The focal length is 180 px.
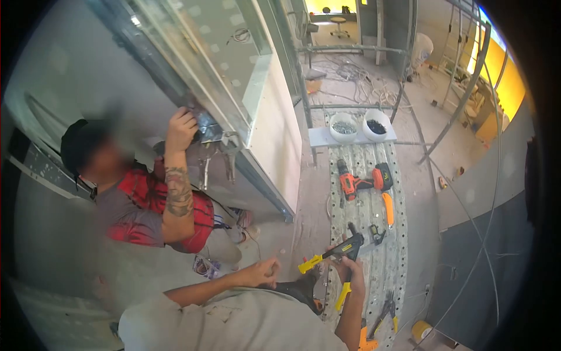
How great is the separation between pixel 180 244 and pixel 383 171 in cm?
97.0

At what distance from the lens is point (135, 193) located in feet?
1.759

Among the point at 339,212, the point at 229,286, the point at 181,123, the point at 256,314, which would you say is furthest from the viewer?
the point at 339,212

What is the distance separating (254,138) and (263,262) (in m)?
0.446

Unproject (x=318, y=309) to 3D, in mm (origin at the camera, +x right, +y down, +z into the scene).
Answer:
(238, 561, 615)

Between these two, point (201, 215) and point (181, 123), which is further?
point (201, 215)

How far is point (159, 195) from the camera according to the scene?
0.663 meters

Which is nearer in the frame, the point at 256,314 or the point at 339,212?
the point at 256,314

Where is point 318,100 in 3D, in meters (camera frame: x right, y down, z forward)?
(0.637, -0.947, 1.895)

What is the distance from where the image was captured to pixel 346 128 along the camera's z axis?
32.11 inches

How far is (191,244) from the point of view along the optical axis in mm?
760

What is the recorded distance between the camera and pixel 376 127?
30.13 inches

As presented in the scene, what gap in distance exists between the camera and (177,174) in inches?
17.73

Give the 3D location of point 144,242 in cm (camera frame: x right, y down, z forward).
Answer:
(-40.2, 20.4, 47.9)

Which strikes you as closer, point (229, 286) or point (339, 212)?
point (229, 286)

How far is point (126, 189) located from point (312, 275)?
4.343 feet

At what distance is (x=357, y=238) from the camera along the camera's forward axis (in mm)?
454

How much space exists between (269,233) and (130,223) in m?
1.264

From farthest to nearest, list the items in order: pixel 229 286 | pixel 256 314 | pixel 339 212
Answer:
pixel 339 212
pixel 229 286
pixel 256 314

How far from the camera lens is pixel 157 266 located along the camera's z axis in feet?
5.522

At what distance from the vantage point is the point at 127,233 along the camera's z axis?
42.2cm

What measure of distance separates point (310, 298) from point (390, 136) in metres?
0.883

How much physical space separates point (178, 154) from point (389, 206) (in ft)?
2.702
